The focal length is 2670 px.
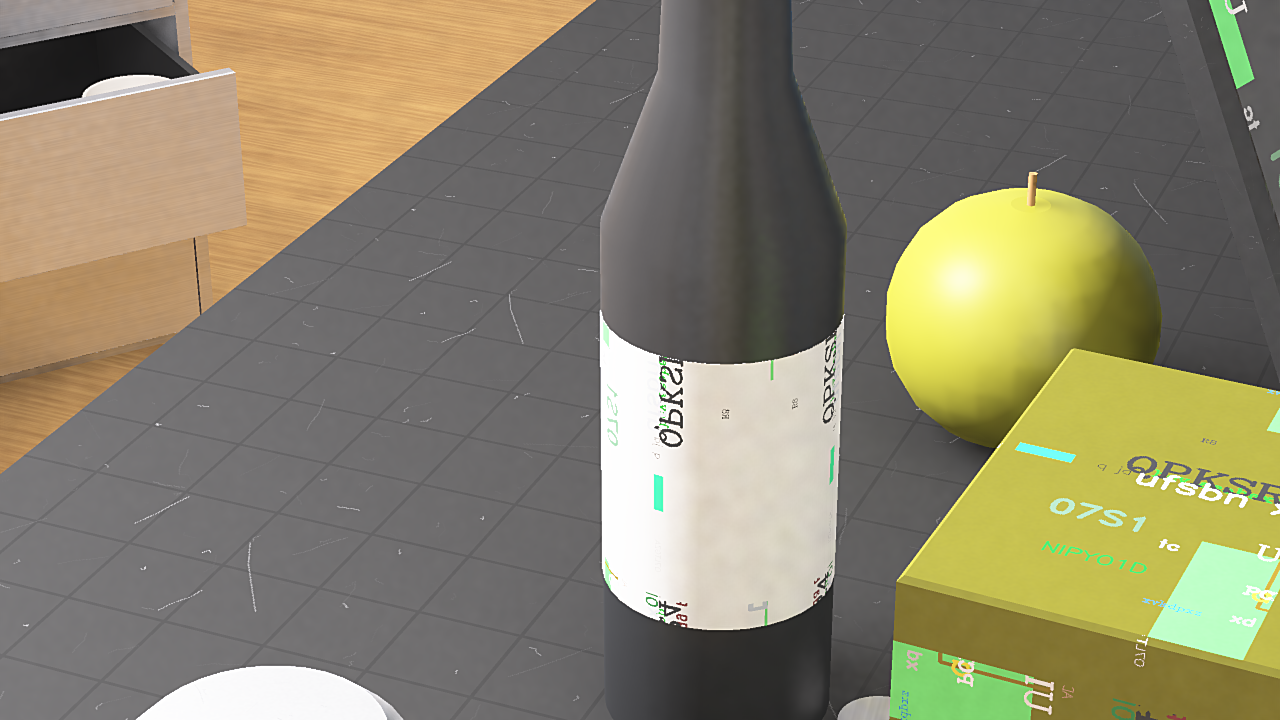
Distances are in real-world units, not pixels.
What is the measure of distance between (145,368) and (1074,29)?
0.468 m

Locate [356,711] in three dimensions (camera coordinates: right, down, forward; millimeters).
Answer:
(-50, 62, 474)

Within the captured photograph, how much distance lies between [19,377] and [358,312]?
5.001ft

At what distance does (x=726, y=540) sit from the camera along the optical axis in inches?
25.73

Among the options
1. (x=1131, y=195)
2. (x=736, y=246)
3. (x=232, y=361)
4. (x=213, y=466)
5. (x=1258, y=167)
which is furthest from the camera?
(x=1131, y=195)

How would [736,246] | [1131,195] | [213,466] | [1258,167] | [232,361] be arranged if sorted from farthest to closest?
[1131,195], [232,361], [213,466], [1258,167], [736,246]

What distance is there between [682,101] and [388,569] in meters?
0.208

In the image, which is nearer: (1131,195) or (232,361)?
(232,361)

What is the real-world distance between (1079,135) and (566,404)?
29.4cm

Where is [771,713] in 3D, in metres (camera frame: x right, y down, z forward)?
(0.034, 0.090, 0.681)

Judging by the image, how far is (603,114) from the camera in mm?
1067

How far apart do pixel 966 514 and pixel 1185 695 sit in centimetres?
4.2

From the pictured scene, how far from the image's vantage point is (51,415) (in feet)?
7.570

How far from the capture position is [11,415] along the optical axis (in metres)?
2.307

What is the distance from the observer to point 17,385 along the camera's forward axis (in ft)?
7.730

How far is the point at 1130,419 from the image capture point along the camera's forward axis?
1.290ft

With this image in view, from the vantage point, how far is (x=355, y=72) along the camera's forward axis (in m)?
3.017

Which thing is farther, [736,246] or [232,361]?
[232,361]

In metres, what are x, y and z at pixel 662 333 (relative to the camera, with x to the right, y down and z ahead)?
(0.005, -0.006, 0.632)

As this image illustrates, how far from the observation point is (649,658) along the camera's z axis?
26.65 inches

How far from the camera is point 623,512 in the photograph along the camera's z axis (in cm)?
66.5

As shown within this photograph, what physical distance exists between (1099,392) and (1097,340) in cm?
38.8
